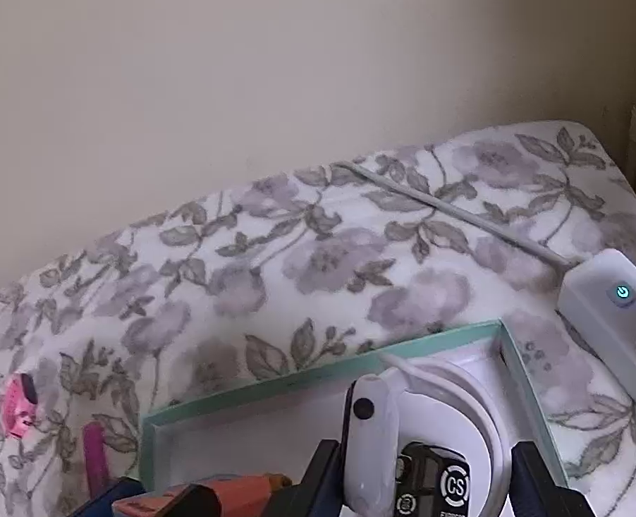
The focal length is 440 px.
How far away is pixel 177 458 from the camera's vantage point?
0.255m

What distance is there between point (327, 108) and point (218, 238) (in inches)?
6.12

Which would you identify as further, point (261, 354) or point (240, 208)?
point (240, 208)

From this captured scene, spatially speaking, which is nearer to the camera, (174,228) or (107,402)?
(107,402)

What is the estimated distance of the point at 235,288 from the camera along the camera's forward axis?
13.41 inches

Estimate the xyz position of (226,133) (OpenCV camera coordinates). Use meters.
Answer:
(-0.095, -0.125, 0.417)

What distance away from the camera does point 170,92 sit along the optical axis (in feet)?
1.265

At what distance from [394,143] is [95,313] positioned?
0.336 metres

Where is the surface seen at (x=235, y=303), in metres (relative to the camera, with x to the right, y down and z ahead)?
(-0.064, 0.033, 0.330)

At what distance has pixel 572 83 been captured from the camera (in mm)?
361

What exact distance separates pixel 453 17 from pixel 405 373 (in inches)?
13.46

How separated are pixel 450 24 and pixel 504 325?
0.280 m

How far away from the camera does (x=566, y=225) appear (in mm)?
285

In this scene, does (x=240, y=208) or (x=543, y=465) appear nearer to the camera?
(x=543, y=465)

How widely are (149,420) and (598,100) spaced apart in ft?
1.621

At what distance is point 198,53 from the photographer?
362 mm

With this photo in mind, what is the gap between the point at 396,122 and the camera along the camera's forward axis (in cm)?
40.7

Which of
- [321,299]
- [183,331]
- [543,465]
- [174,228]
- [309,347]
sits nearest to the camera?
[543,465]

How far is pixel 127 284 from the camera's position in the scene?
0.397 meters

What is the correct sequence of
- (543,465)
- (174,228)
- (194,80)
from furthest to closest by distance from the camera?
(174,228) > (194,80) > (543,465)

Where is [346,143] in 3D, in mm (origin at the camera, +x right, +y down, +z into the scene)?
(24, -115, 423)

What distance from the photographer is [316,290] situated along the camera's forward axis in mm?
312

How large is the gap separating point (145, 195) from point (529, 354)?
40.9 centimetres
